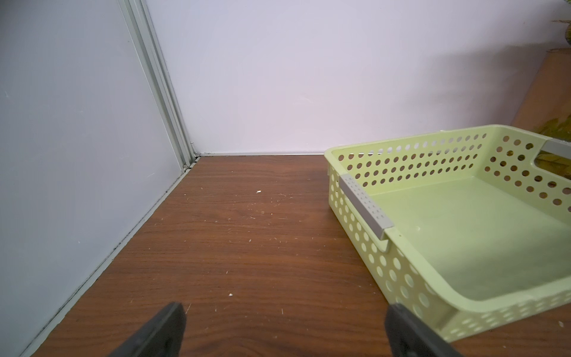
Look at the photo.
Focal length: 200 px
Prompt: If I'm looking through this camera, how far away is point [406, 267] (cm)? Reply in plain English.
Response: That's 15.4 cm.

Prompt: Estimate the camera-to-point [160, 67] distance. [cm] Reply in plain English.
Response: Somewhere near 40.3 cm.

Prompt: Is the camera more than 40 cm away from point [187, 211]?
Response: Nope.

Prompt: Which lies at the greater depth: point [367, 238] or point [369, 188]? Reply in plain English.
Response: Looks like point [369, 188].

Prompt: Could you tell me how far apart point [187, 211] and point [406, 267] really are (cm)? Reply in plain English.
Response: About 30.8 cm, straight-line.

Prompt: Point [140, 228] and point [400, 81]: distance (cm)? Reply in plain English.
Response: Roughly 53.1 cm.

